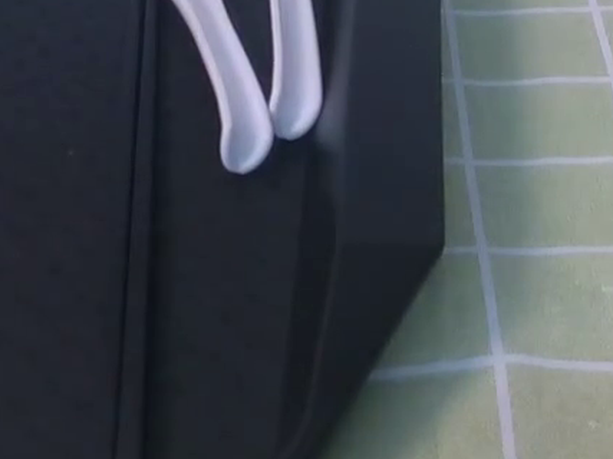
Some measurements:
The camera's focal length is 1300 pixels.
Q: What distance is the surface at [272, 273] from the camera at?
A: 35.2cm.
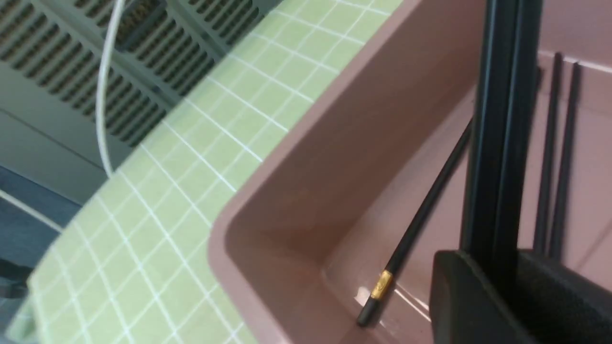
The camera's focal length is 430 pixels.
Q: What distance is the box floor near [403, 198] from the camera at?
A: 28.7cm.
